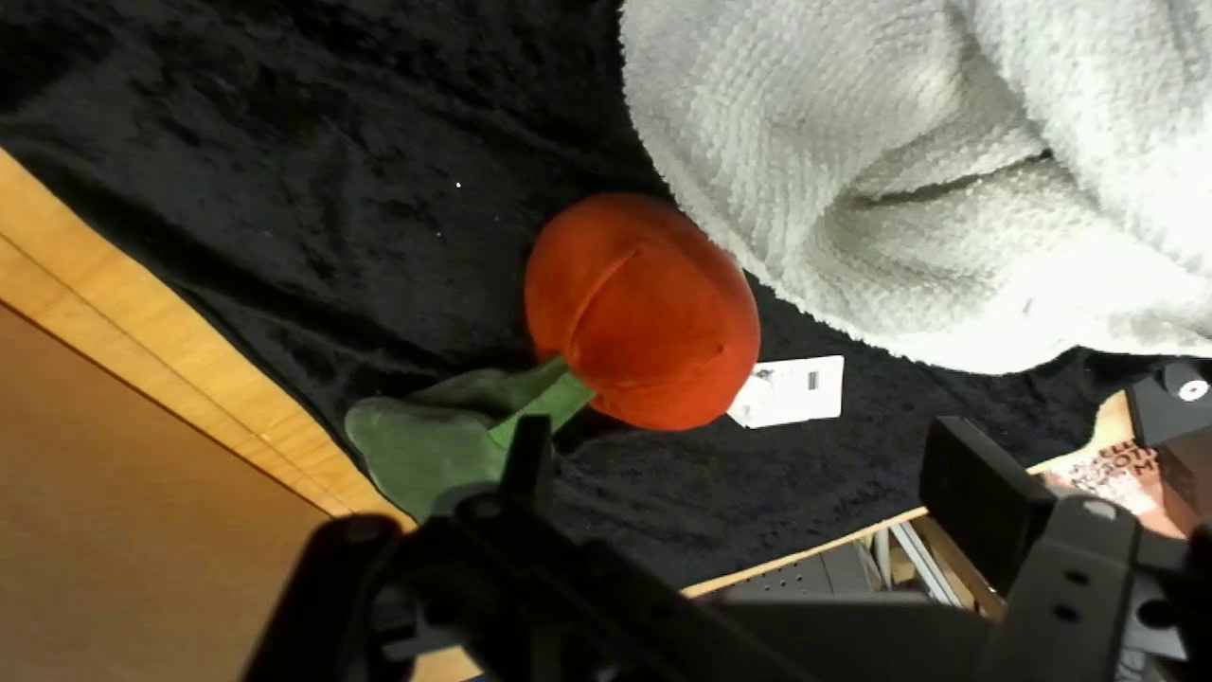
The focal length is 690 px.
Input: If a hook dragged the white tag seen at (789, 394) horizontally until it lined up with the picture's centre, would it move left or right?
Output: left
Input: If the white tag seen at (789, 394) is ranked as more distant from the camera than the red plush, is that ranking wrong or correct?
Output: correct
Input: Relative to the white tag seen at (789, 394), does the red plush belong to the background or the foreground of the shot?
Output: the foreground
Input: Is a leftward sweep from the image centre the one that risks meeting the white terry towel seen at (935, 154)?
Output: no
